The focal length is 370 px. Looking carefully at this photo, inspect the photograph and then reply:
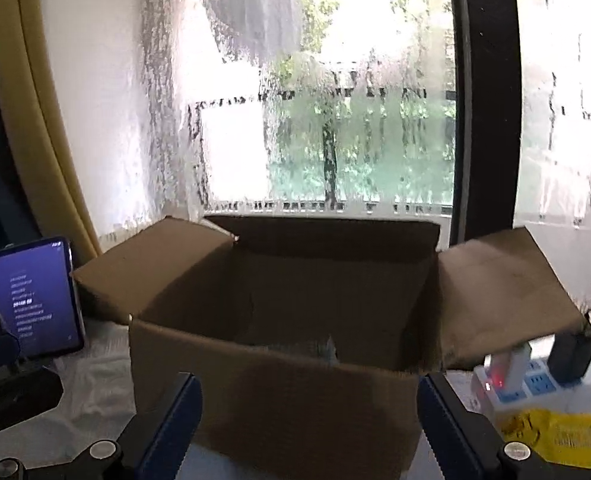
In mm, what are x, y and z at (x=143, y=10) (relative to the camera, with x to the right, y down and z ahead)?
(-245, -376, 470)

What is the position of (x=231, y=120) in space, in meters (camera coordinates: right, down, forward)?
(-0.093, -0.174, 0.504)

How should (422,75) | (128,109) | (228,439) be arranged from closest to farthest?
(228,439) < (422,75) < (128,109)

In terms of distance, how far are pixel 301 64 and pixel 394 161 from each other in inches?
7.00

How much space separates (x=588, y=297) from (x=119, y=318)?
2.392 ft

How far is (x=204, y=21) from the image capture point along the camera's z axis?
18.04 inches

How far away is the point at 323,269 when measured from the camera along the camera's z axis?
1.602 feet

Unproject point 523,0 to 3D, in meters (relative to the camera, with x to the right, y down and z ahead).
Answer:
(0.267, -0.303, 0.309)

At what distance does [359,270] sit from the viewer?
471mm

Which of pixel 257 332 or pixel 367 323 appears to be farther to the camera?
pixel 257 332

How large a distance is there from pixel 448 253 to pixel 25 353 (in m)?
0.605

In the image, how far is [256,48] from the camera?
456mm

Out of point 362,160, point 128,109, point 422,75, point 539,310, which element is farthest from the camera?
point 128,109

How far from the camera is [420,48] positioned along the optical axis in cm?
40.1

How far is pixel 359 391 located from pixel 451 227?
1.036 feet

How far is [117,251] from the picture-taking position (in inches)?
16.53

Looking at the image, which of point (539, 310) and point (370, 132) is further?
point (370, 132)

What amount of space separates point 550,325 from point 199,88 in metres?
0.519

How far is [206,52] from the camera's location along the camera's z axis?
1.560 ft

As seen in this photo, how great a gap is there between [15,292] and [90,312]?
0.470 ft

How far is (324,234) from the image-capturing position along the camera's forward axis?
1.342ft

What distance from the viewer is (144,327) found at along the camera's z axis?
1.005 feet

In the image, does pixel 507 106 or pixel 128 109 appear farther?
pixel 128 109
